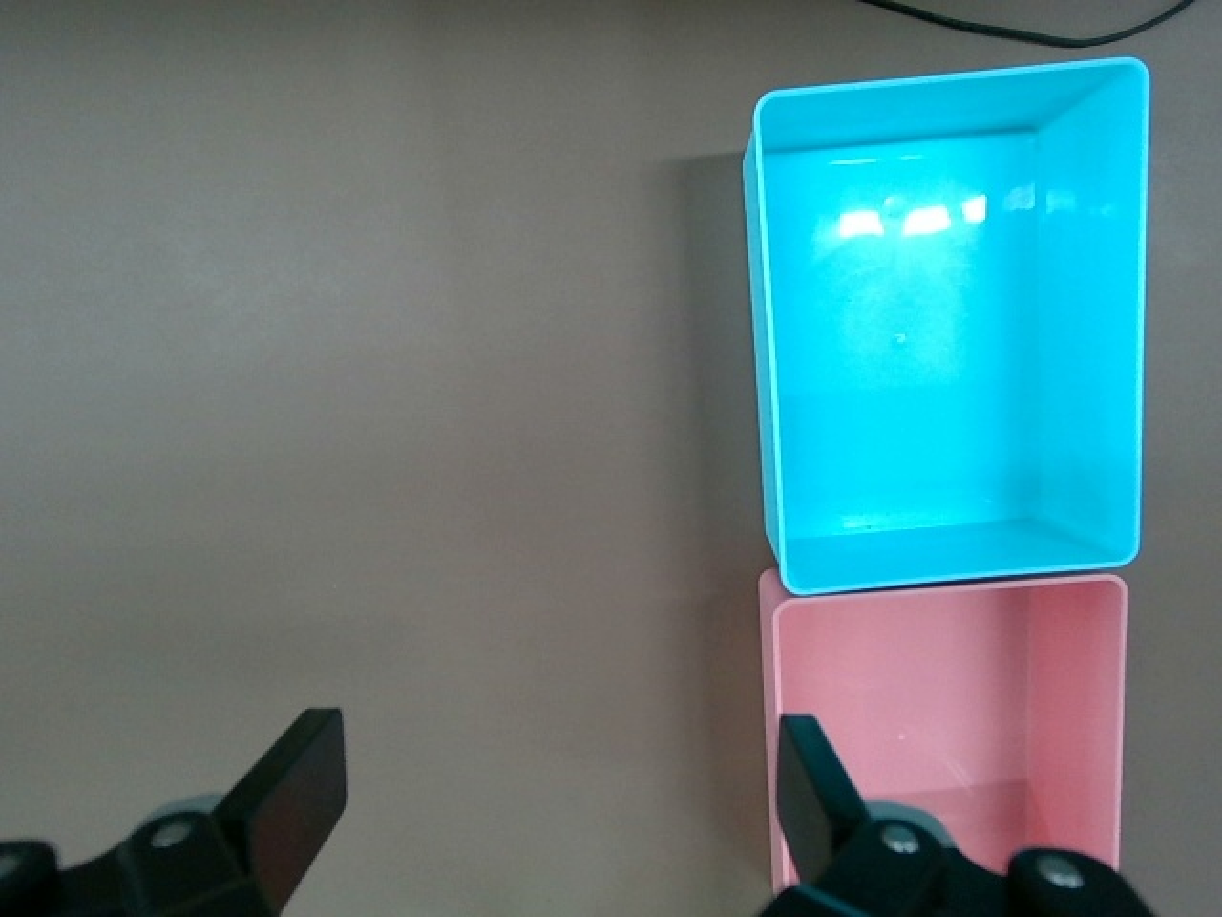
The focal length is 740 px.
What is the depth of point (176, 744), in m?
0.616
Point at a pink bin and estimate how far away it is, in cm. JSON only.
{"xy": [969, 702], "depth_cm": 60.7}
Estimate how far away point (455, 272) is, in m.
0.562
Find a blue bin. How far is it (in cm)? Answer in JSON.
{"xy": [948, 224], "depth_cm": 55.6}
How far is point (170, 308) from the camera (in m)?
0.566
